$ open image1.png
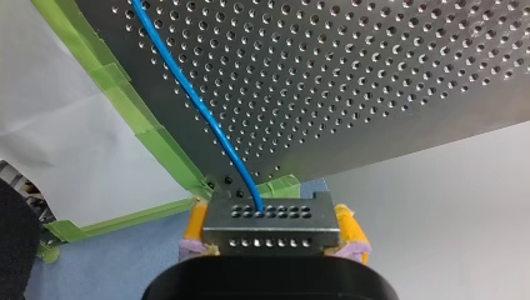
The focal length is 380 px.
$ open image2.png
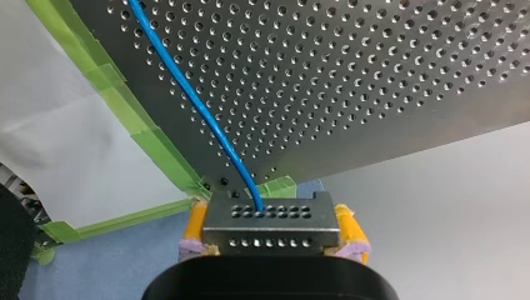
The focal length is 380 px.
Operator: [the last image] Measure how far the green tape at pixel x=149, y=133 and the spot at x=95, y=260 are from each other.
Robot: 15.3 inches
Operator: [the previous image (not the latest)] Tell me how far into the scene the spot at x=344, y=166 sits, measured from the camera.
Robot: 18.7 inches
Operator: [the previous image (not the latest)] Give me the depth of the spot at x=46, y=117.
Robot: 19.1 inches
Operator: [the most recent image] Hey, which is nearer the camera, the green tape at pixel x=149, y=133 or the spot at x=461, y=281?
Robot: the green tape at pixel x=149, y=133
